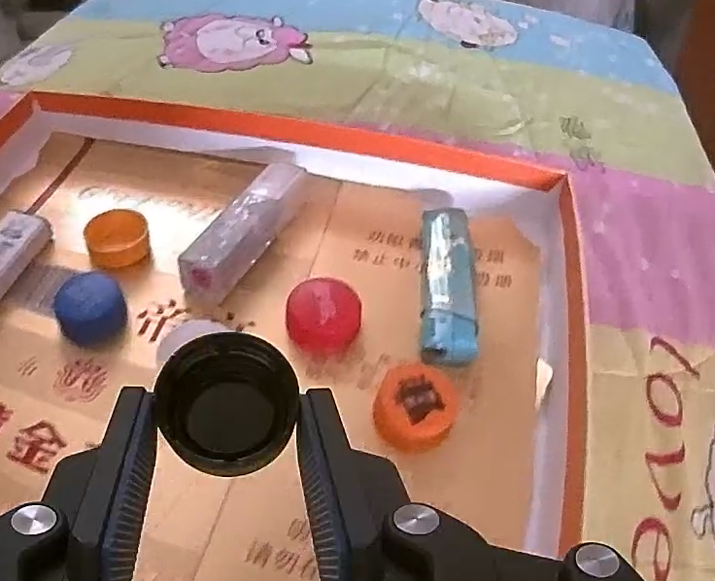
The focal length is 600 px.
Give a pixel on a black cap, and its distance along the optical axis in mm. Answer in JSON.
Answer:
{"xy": [228, 406], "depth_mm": 122}

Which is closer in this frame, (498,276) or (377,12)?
(498,276)

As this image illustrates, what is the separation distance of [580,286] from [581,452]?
7.1 centimetres

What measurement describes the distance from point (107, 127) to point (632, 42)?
1.538 ft

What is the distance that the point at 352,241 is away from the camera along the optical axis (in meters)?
0.28

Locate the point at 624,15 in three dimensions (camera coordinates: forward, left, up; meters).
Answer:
(1.170, -0.637, 0.595)

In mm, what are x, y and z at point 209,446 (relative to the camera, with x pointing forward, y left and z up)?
(119, 30, -33)

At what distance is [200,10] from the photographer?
0.46m

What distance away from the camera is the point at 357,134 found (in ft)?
0.93

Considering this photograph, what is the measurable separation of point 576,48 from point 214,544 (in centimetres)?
46.6

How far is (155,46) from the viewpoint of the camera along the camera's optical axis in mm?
406

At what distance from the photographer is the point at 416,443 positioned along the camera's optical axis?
202 mm

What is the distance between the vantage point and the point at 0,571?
6.1 cm

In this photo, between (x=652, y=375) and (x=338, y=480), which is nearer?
(x=338, y=480)

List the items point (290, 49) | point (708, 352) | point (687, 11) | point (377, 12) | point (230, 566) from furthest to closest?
1. point (687, 11)
2. point (377, 12)
3. point (290, 49)
4. point (708, 352)
5. point (230, 566)

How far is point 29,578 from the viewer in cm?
6.5

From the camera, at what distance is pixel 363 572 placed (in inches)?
3.00

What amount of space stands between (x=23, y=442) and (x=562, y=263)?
0.756 ft
